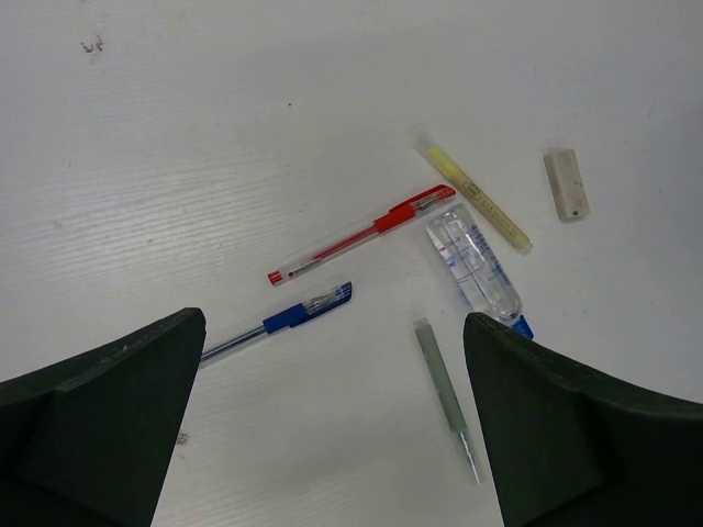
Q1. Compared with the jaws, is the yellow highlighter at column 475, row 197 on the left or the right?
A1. Right.

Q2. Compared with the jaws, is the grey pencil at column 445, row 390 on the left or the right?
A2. Right.

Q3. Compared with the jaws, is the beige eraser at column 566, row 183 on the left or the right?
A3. Right.

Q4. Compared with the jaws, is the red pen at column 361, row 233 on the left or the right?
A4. Right.

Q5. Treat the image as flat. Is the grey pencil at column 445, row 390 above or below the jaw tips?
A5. Below.

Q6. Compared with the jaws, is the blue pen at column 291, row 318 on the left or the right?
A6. Left.

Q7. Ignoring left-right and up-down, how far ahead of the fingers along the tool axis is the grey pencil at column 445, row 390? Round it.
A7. Approx. 4 centimeters.

